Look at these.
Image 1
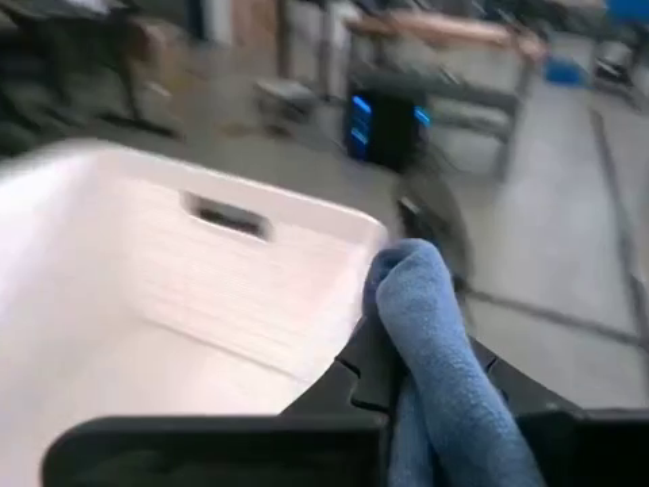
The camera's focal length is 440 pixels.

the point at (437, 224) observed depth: 156 centimetres.
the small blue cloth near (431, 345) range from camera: 8 centimetres.
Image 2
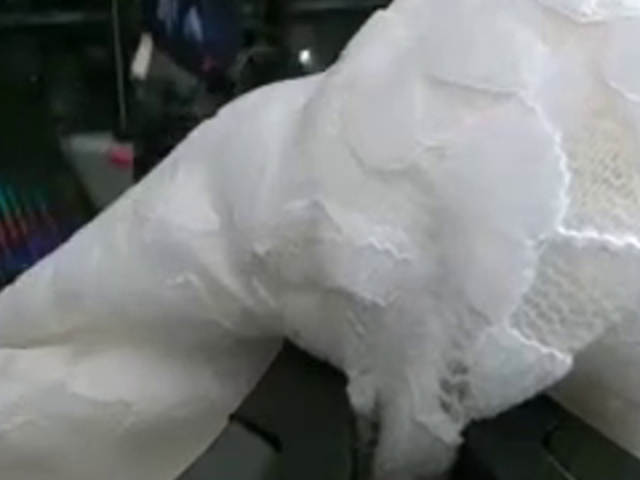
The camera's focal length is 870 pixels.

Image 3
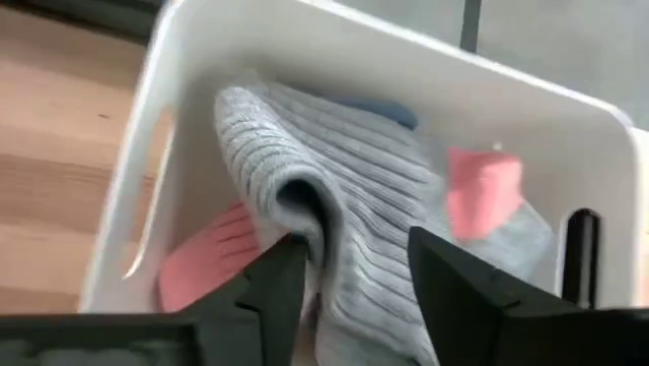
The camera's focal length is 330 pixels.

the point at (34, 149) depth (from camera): 14 centimetres.
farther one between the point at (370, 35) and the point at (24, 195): The point at (24, 195).
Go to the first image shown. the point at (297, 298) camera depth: 41 centimetres.
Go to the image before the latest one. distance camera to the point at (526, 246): 8 centimetres.
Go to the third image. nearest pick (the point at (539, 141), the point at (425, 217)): The point at (425, 217).
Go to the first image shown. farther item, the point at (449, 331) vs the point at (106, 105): The point at (106, 105).
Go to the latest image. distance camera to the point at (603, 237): 15 centimetres.
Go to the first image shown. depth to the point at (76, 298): 45 centimetres.
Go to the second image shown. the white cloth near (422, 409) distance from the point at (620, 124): 4 centimetres.
